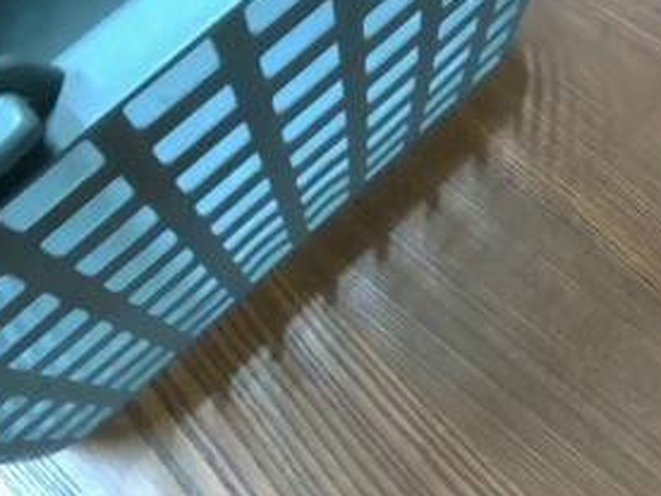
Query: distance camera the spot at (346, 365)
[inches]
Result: 15.6
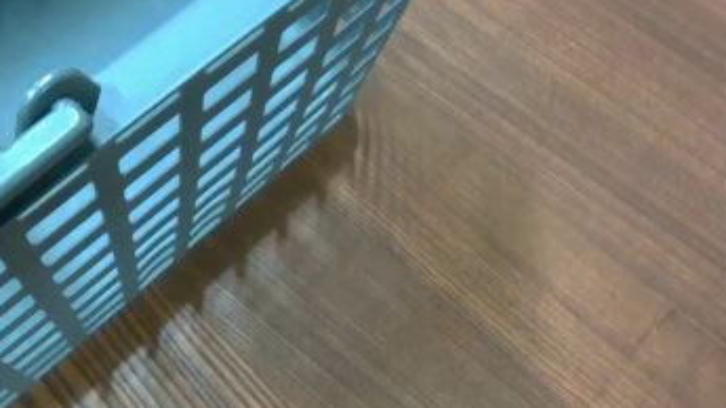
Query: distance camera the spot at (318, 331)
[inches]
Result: 16.6
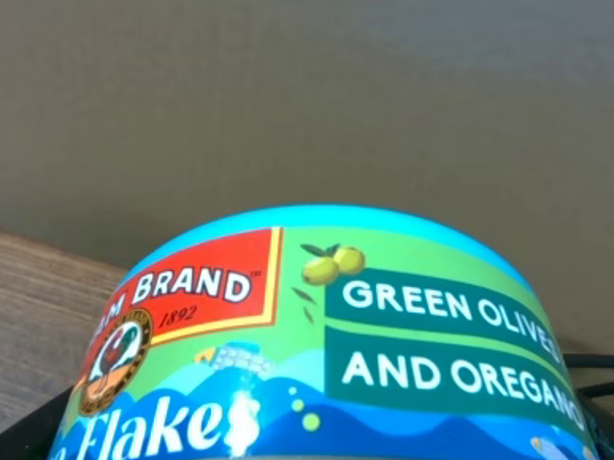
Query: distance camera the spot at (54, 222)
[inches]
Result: 11.1
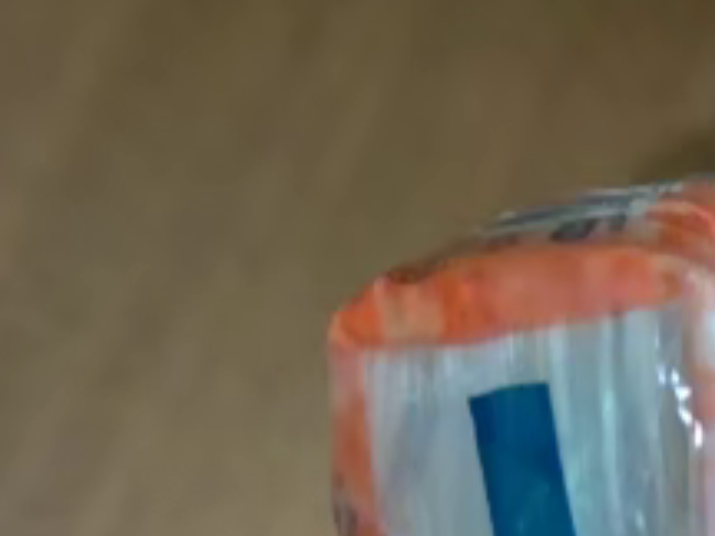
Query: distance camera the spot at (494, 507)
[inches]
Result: 2.7
